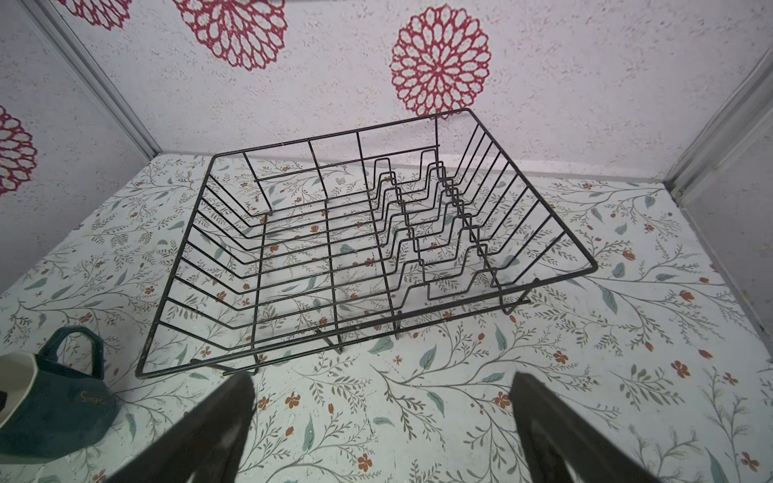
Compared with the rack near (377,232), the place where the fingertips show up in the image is lower.
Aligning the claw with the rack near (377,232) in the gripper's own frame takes 0.3 inches left and 4.7 inches down.
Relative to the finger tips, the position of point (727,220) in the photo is higher.
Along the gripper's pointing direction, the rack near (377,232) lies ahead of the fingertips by 14.1 inches.
